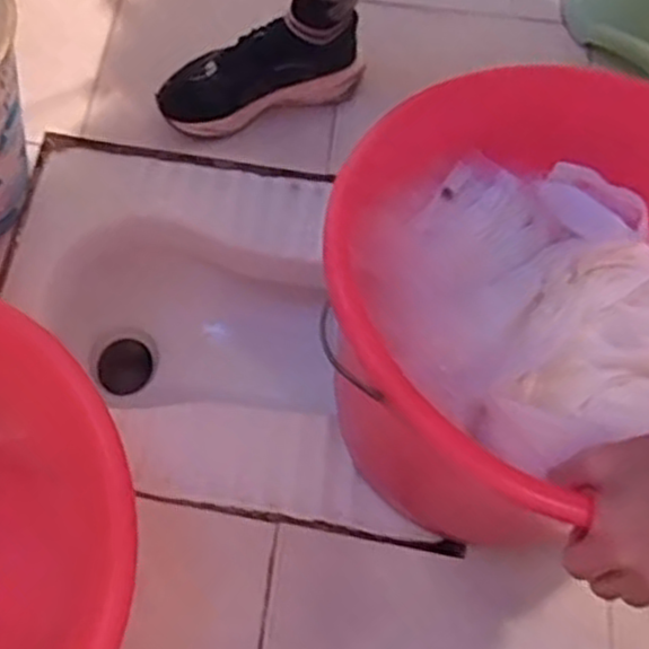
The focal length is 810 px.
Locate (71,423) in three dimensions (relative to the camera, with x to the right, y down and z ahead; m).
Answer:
(-0.243, 0.095, 0.753)

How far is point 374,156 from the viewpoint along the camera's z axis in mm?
637

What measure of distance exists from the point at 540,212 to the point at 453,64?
1.679ft

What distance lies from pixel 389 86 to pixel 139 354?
51.2 centimetres

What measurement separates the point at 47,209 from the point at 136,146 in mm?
137

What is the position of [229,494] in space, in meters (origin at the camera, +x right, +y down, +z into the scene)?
(-0.097, 0.168, 0.810)

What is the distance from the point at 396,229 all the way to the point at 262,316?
372 mm

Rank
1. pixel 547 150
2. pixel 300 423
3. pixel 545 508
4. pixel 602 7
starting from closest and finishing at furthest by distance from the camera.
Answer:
1. pixel 545 508
2. pixel 547 150
3. pixel 300 423
4. pixel 602 7

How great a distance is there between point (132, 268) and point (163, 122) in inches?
7.96

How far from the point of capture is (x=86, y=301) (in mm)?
914

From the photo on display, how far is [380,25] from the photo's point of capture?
1.15 m

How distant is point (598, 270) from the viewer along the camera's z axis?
69.7 cm

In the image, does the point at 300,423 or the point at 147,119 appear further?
the point at 147,119

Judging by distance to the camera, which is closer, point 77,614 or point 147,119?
point 77,614

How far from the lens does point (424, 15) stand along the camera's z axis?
1149mm

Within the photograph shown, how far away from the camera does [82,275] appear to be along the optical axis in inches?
36.29

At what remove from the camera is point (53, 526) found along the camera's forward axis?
73.3cm

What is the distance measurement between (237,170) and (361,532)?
45.0 cm

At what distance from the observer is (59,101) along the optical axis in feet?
3.24

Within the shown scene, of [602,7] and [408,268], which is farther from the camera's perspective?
[602,7]

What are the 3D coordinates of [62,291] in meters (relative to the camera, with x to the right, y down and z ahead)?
(-0.305, -0.039, 0.907)

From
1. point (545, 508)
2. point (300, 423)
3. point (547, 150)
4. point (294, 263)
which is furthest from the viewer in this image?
point (294, 263)

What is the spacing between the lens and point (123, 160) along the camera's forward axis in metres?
0.98
